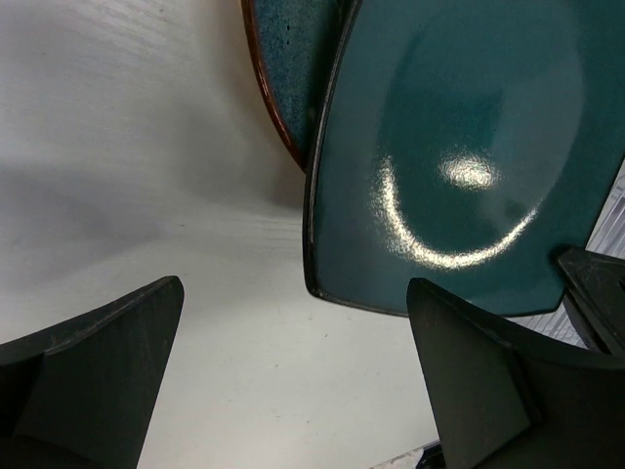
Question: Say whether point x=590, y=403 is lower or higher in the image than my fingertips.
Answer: Point x=590, y=403 is lower in the image.

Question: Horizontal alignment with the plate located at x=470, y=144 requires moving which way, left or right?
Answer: For the plate located at x=470, y=144, it's right.

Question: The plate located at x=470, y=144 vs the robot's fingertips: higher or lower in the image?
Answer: In the image, the plate located at x=470, y=144 appears higher than the robot's fingertips.

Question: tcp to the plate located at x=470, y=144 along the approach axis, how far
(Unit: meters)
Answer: 0.064 m more.

